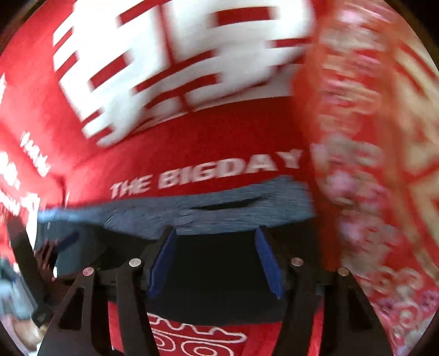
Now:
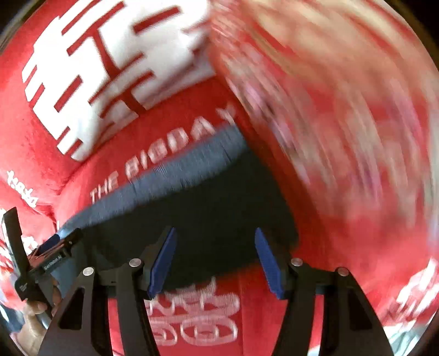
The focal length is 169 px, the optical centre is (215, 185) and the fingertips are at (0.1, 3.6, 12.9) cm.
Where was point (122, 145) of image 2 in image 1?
[160, 145]
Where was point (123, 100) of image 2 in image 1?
[174, 98]
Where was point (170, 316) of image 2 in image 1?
[176, 333]
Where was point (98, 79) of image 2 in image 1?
[149, 66]
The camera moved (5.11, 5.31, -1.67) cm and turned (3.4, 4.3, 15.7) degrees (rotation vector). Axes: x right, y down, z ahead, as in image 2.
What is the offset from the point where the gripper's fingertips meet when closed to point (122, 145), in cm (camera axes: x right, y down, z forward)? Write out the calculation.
Match in image 1: (160, 145)
Lens distortion: too large to triangulate
Depth by eye ≈ 26.8 cm
Right of the camera ≈ -17.0 cm
Down from the camera ≈ -7.4 cm
Offset = (right, down, depth) - fingertips = (-17.0, -7.4, 26.8) - (0.1, 3.6, 12.9) = (-17.1, -11.0, 13.9) cm
Between the fingers? no
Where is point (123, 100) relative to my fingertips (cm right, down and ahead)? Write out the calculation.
Match in image 1: (174, 98)
Lens distortion: too large to triangulate
Depth by eye ≈ 22.1 cm
Right of the camera ≈ -15.3 cm
Down from the camera ≈ -14.0 cm
Offset = (right, down, depth) - fingertips = (-15.3, -14.0, 22.1) - (0.1, 3.6, 12.9) = (-15.4, -17.6, 9.2) cm
Between the fingers? no
